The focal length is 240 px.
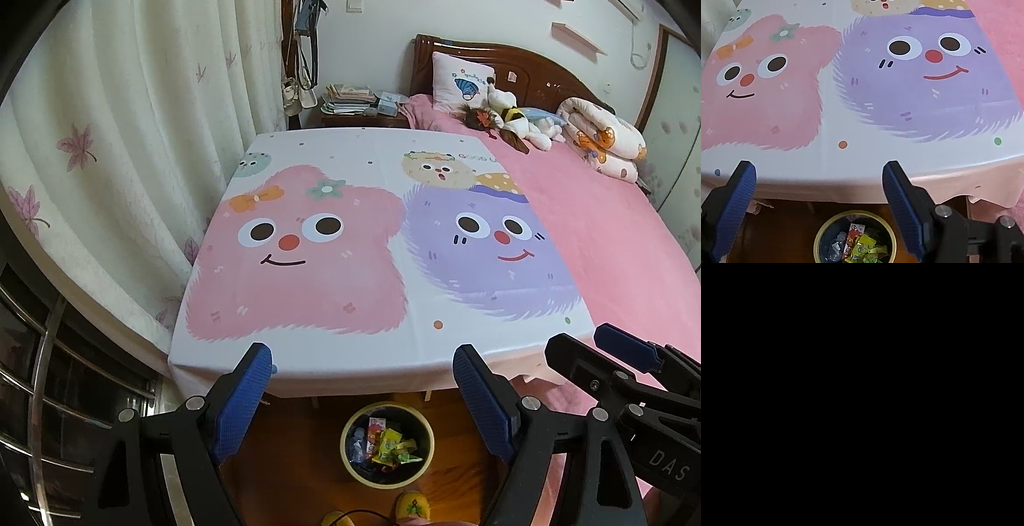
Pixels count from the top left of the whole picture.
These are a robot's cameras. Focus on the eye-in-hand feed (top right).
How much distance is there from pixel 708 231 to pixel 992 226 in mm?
117

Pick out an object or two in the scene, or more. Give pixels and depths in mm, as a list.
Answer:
- cartoon tablecloth [864,74]: 396 mm

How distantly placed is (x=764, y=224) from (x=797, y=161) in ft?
2.51

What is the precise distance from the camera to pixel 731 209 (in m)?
0.09

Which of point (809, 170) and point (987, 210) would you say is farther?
point (987, 210)

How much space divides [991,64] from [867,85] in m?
0.24

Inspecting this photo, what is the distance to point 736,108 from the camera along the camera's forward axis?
0.40 metres

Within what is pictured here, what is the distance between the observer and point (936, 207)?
3.76 inches

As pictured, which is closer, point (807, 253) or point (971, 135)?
point (971, 135)

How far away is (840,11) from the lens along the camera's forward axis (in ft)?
1.66

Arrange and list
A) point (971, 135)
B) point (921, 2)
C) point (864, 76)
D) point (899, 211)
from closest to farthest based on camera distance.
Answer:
point (899, 211) < point (971, 135) < point (864, 76) < point (921, 2)

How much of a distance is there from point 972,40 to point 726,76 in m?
0.53

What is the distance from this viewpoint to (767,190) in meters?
0.36

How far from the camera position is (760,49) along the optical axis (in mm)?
476

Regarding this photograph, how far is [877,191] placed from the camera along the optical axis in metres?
0.34

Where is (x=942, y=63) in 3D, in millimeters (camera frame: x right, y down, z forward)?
(146, -115, 385)

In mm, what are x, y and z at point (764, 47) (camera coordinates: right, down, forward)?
(-224, -191, 478)

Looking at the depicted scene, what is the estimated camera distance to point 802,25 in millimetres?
499
